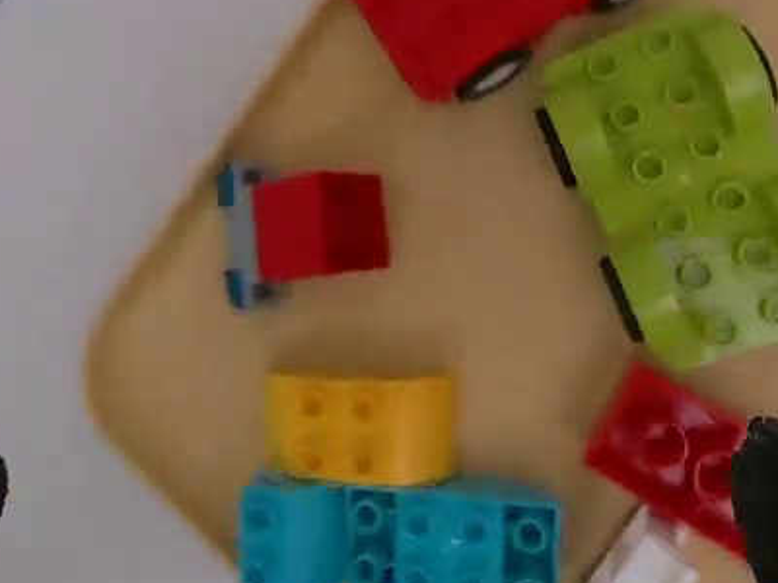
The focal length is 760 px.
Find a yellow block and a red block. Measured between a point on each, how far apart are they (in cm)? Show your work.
Yellow block: at (362, 430), depth ≈ 23.9 cm
Red block: at (668, 455), depth ≈ 20.9 cm
Offset in the image plane ≈ 8.5 cm
Depth offset = 23.9 - 20.9 = 3.0 cm
Total distance = √(offset in the image plane² + depth offset²) = √(8.5² + 3.0²) = 9.0 cm
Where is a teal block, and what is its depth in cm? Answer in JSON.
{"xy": [401, 547], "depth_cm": 23.4}
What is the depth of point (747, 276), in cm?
20.6
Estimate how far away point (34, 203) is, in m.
0.307
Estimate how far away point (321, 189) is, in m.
0.238
